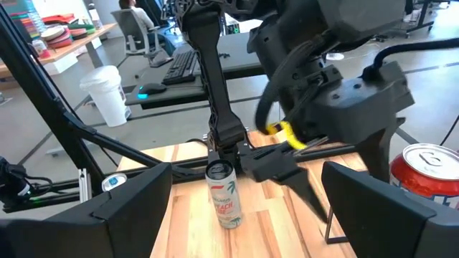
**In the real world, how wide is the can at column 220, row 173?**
5.3cm

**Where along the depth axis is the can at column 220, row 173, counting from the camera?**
43.1cm

